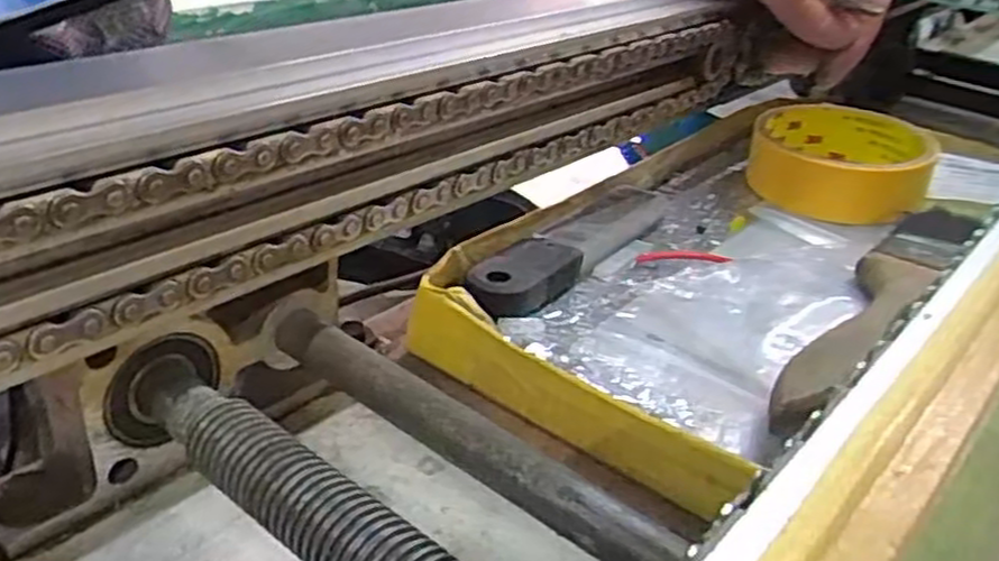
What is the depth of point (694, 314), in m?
0.339
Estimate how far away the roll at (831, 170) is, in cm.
43.3
